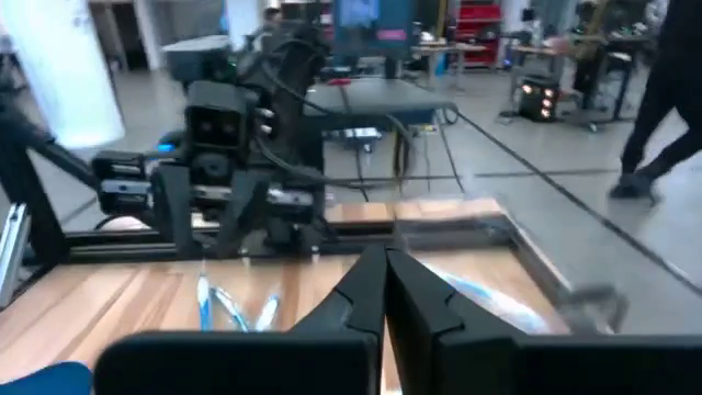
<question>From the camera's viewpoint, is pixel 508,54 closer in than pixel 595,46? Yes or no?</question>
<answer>No.</answer>
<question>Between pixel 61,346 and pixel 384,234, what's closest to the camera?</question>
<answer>Pixel 61,346.</answer>
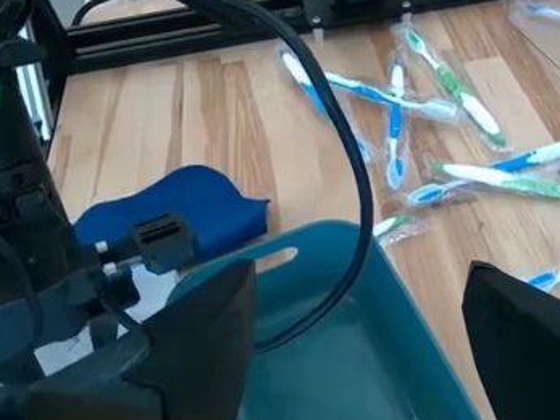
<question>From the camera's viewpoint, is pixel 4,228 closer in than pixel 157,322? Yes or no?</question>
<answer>No.</answer>
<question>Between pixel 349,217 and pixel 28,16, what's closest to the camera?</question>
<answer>Pixel 28,16.</answer>
